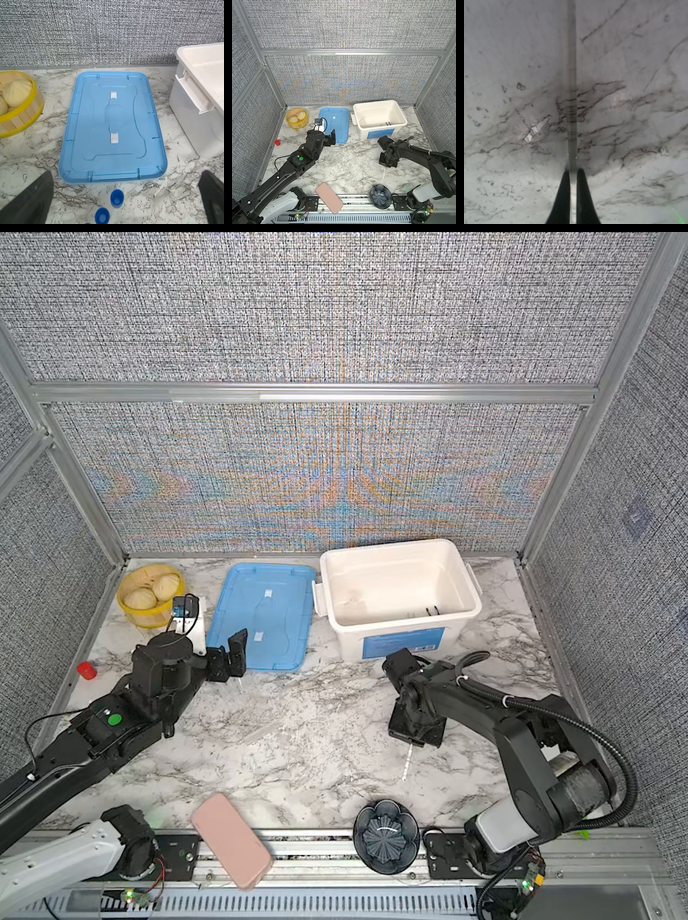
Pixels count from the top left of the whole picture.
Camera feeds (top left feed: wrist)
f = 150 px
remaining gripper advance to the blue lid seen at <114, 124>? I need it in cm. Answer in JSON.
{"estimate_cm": 27.1}

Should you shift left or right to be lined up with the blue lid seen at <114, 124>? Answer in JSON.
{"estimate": "left"}

